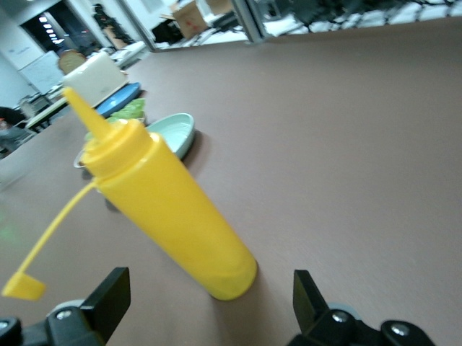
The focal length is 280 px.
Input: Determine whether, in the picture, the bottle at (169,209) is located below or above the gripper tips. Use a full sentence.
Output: The bottle at (169,209) appears above the gripper tips in the picture.
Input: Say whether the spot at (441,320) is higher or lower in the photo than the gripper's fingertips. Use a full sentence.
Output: In the photo, the spot at (441,320) appears lower than the gripper's fingertips.
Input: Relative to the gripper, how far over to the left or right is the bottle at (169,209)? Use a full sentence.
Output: Measured left/right from the fingertips, the bottle at (169,209) sits 0.025 meters left.
